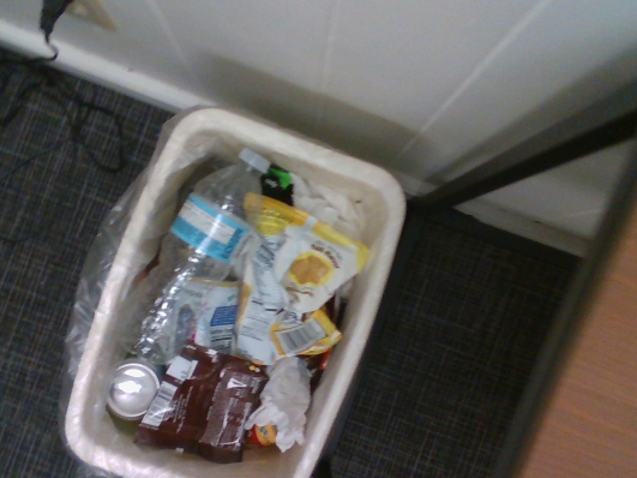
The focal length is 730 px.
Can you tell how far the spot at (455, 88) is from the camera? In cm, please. 52.4 cm
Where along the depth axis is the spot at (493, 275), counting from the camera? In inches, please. 39.5 in
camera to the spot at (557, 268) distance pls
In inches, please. 39.6 in
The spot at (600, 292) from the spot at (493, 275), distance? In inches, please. 29.3 in
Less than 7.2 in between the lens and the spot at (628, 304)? no
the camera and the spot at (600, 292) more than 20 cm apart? yes
